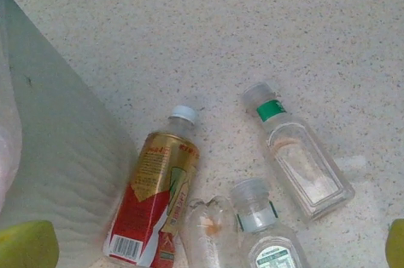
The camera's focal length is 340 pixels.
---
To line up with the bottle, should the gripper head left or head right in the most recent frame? right
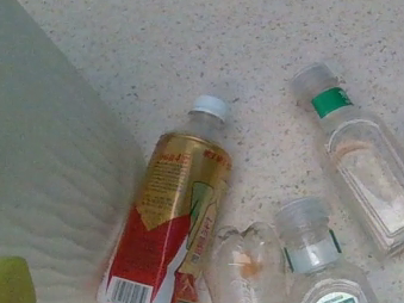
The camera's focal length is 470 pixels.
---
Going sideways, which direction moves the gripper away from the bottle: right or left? left
